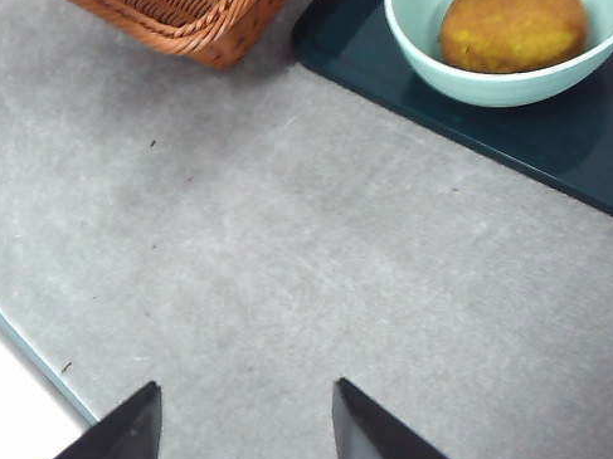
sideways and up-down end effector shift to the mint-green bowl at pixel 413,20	right: 9.2 centimetres; up: 8.3 centimetres
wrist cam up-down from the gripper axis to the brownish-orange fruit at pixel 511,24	up: 8.0 centimetres
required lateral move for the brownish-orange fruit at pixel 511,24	right
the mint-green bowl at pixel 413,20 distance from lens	31.3 centimetres
